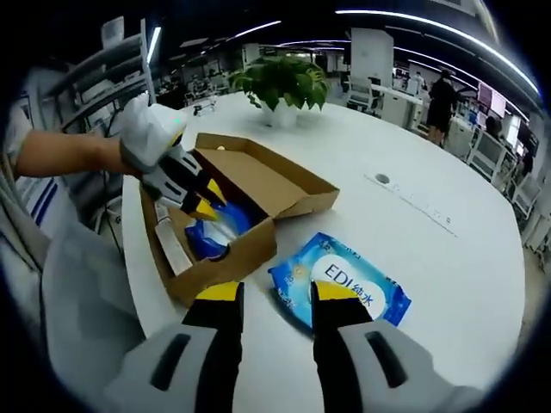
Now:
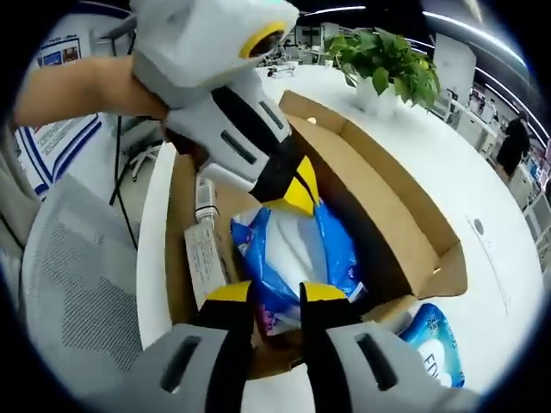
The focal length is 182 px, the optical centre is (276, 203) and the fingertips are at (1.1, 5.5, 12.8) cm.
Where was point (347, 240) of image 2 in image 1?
[245, 218]
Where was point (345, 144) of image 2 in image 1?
[247, 156]
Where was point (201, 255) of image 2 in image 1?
[167, 239]
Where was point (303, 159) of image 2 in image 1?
[210, 181]
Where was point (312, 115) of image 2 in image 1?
[220, 145]
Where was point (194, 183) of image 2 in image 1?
[153, 207]
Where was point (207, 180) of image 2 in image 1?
[160, 205]
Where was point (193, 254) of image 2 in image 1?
[162, 237]
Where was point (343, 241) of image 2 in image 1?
[244, 219]
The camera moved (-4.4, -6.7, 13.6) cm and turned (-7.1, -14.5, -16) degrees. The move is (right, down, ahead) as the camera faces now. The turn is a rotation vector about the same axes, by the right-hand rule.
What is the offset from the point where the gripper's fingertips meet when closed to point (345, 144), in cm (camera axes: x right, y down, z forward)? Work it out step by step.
Match in image 1: (247, 156)
Lens distortion: too large to triangulate
Depth ≈ 29.2 cm
Right of the camera ≈ 12.3 cm
Down from the camera ≈ -10.3 cm
Offset = (right, down, depth) − fingertips = (12.3, -10.3, 29.2) − (1.1, 5.5, 12.8) = (11.2, -15.8, 16.4) cm
Would the fingertips close on that exact spot? no
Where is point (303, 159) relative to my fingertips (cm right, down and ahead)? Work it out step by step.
Match in image 1: (210, 181)
Lens distortion: too large to triangulate
Depth ≈ 13.8 cm
Right of the camera = (x − centre x) × depth ÷ focal length = (303 − 276) × 13.8 ÷ 182 = 2.0 cm
Down from the camera = (y − centre y) × depth ÷ focal length = (159 − 203) × 13.8 ÷ 182 = -3.3 cm
Offset = (right, down, depth) − fingertips = (2.0, -3.3, 13.8) − (1.1, 5.5, 12.8) = (0.9, -8.8, 1.0) cm
Would the fingertips close on that exact spot? no
